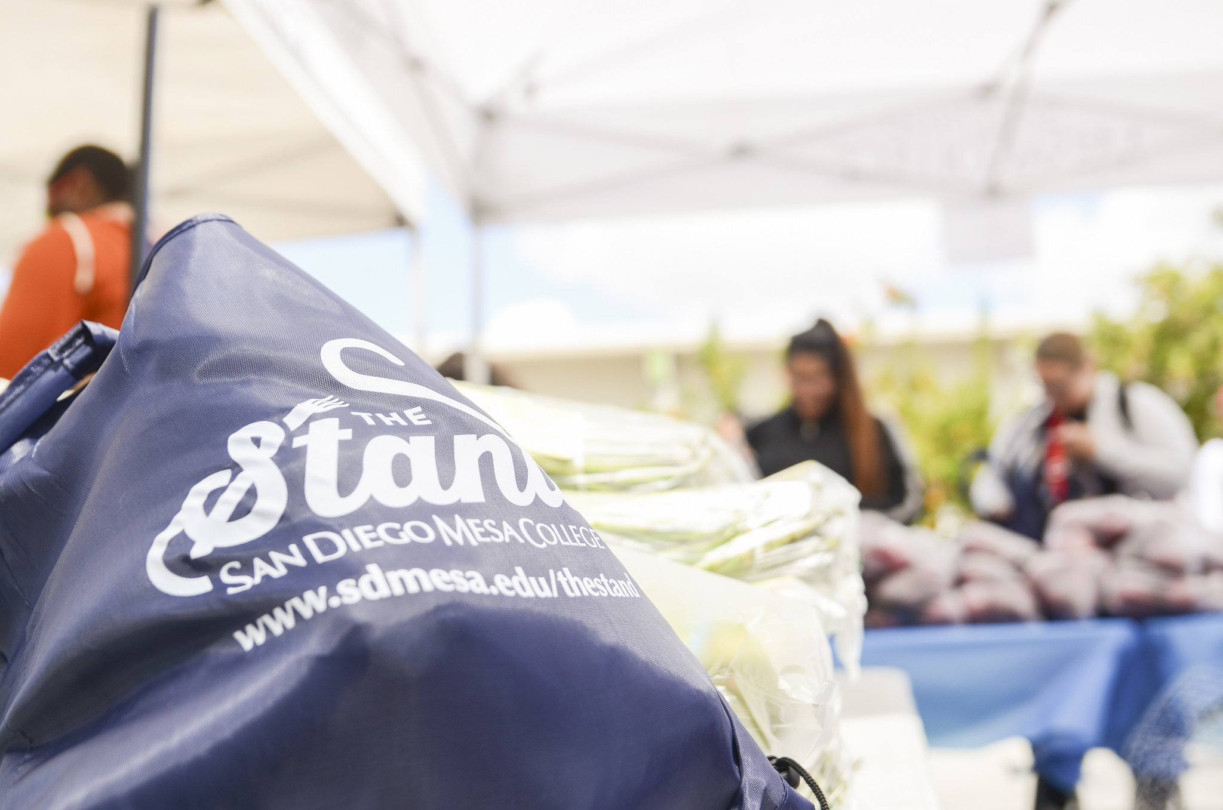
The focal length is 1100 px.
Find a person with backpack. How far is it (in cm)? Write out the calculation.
Location: (1082, 442)
Endpoints: (973, 484), (1178, 406)
Span in the image = √((1178 - 973)² + (484 - 406)²) = 219 px
True span ≈ 54.5 cm
Depth = focal length · true span / span in the image = 1100 · 54.5 / 219 = 273.7 cm
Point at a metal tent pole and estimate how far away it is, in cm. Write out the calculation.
Location: (477, 310)
Endpoints: (476, 381), (477, 219)
Span in the image = √((477 - 476)² + (381 - 219)²) = 162 px
True span ≈ 64.2 cm
Depth = focal length · true span / span in the image = 1100 · 64.2 / 162 = 435.9 cm
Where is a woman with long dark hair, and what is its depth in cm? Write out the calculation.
Location: (835, 427)
Endpoints: (786, 348), (906, 519)
Span in the image = √((906 - 786)² + (519 - 348)²) = 209 px
True span ≈ 53.8 cm
Depth = focal length · true span / span in the image = 1100 · 53.8 / 209 = 283.2 cm
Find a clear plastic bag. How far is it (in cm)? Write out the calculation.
Location: (609, 442)
Endpoints: (455, 386), (751, 477)
Span in the image = √((751 - 455)² + (477 - 386)²) = 310 px
True span ≈ 39.7 cm
Depth = focal length · true span / span in the image = 1100 · 39.7 / 310 = 140.9 cm
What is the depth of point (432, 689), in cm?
101.2
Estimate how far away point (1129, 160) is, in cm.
386.5
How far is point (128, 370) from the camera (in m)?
1.090
